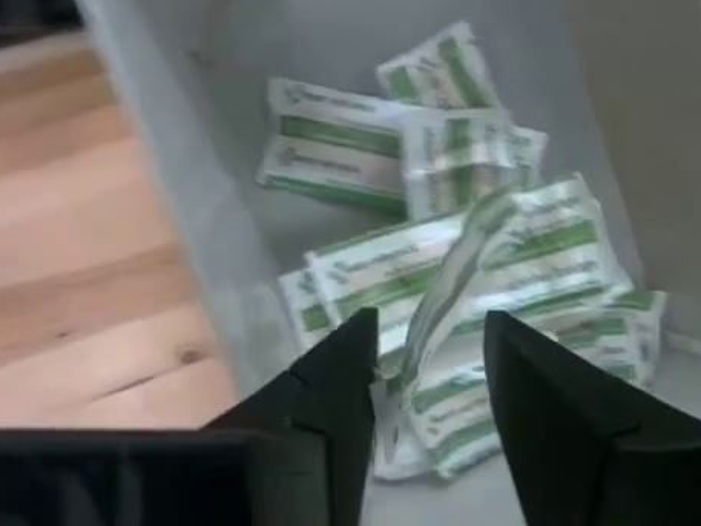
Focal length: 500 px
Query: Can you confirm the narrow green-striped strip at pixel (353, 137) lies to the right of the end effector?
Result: No.
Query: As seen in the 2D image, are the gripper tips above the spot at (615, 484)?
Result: Yes.
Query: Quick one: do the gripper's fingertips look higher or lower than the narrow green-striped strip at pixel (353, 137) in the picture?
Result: Lower.
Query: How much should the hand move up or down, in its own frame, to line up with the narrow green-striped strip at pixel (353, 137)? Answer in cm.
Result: 3.6 centimeters up.
